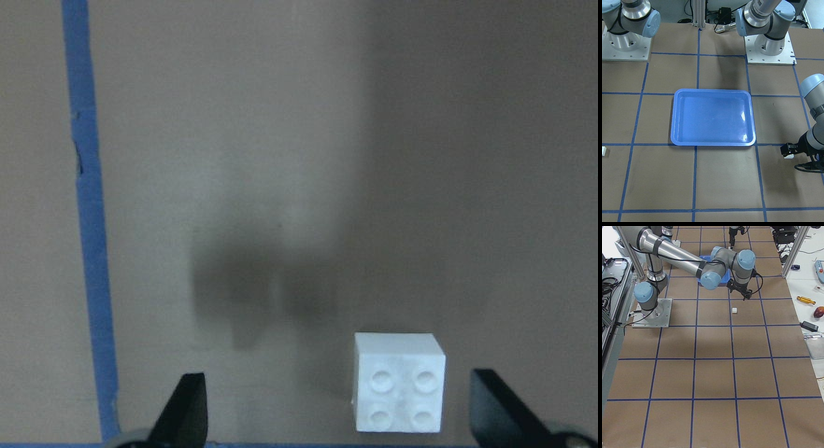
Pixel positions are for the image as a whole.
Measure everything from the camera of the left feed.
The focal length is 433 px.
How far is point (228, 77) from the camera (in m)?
0.161
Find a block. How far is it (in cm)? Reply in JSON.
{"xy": [399, 395], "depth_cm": 15.9}
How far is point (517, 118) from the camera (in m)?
0.162
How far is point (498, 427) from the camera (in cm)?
12.4
